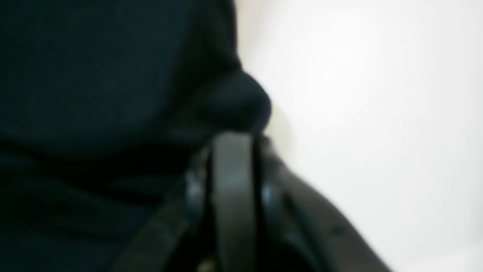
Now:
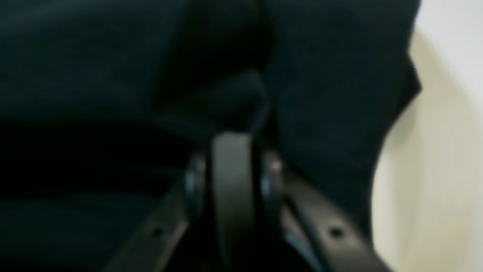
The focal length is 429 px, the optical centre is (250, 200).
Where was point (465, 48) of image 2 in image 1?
out of view
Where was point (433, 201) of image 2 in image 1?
out of view
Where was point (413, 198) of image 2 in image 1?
out of view
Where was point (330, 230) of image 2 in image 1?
on the gripper
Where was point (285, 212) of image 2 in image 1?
on the gripper
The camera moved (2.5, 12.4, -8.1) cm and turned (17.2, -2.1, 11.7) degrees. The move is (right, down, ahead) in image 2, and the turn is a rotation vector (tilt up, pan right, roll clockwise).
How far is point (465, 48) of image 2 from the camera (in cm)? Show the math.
Match in image 1: out of view, so can't triangulate
Depth: about 18.3 cm
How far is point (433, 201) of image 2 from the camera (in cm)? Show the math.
Match in image 1: out of view, so can't triangulate
Depth: about 15.9 cm
